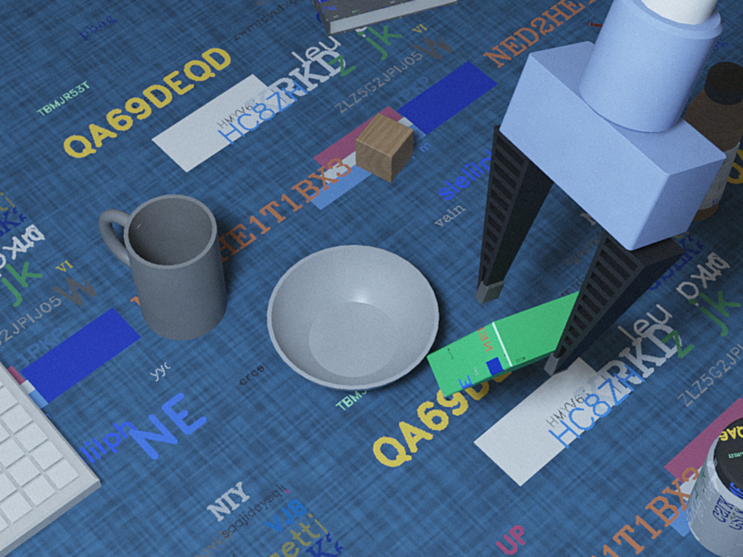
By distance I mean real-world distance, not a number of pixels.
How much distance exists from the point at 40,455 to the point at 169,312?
135mm

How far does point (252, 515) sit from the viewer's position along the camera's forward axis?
3.191ft

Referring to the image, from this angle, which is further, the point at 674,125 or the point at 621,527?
the point at 621,527

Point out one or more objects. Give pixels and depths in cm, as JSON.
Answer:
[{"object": "block", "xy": [384, 147], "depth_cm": 111.4}, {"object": "bowl", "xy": [352, 318], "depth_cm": 105.9}]

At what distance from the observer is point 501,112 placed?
118.0 centimetres

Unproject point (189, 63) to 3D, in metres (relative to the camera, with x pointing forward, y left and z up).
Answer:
(1.209, 0.155, 0.184)

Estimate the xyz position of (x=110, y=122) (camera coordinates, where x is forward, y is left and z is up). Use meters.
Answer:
(1.171, 0.216, 0.129)

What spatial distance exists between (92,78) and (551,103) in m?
0.526

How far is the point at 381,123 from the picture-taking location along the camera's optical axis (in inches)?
44.40

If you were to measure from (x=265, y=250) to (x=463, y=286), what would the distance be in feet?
0.513

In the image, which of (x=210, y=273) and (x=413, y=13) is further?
(x=413, y=13)

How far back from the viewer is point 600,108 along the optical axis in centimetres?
77.1

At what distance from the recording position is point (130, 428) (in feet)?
3.314

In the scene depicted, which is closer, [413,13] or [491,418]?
[491,418]

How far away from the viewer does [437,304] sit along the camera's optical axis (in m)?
1.027

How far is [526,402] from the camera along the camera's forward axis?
3.358ft

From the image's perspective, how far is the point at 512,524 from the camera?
969 mm

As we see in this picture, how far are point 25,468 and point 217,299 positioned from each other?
182 mm
